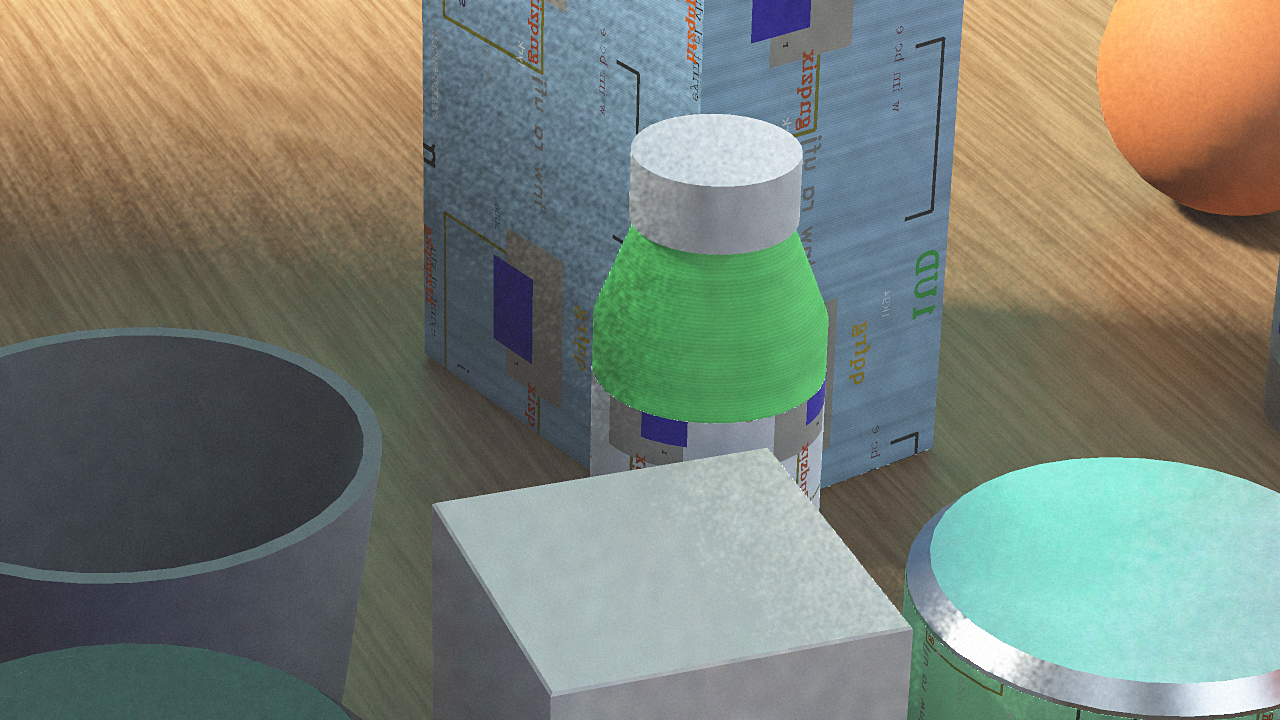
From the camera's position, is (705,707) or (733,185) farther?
(733,185)

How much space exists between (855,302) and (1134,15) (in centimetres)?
14.7

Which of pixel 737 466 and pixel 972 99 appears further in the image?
pixel 972 99

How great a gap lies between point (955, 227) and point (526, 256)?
0.477ft

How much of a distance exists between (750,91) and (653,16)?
2.3cm

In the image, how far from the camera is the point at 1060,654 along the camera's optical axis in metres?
0.616

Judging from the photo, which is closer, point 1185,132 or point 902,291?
point 902,291

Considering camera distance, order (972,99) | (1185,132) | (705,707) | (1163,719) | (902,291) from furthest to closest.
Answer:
(972,99), (1185,132), (902,291), (1163,719), (705,707)

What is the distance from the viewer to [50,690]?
0.466 metres

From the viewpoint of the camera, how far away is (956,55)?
70.5 centimetres

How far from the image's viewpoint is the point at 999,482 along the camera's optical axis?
0.667 meters

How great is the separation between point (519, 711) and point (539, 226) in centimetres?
17.5

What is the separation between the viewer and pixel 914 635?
638 mm

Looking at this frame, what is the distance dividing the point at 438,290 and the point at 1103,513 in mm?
173

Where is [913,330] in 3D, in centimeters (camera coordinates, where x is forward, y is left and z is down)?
(72.9, -5.6, -0.6)

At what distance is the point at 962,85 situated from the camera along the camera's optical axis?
91.4 cm

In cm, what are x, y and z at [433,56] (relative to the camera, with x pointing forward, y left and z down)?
(74.2, 4.3, -6.3)

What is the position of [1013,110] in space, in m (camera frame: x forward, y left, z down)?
(0.901, -0.094, -0.063)

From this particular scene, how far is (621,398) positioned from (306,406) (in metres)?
0.061

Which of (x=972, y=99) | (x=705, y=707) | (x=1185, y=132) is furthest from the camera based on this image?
(x=972, y=99)

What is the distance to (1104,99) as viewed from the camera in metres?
0.837

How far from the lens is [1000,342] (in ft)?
2.596

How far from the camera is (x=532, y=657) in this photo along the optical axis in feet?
1.849
